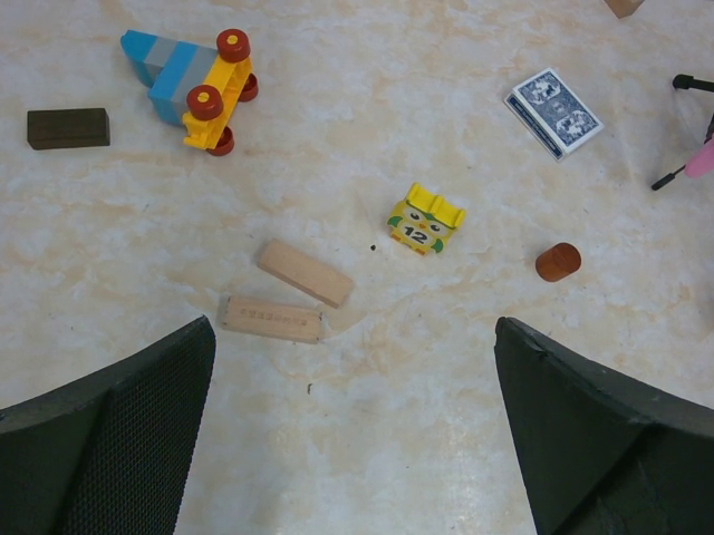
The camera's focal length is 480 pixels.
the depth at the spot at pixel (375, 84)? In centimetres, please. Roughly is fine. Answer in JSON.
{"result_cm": 49}
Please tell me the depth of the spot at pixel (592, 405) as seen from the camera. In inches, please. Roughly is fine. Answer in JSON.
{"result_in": 3}
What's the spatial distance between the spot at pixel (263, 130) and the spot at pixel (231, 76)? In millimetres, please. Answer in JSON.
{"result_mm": 57}
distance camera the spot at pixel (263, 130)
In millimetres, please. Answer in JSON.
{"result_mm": 448}
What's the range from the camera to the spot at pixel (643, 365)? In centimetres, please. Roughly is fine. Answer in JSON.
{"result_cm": 44}
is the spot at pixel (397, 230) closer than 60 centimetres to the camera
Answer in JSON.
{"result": true}
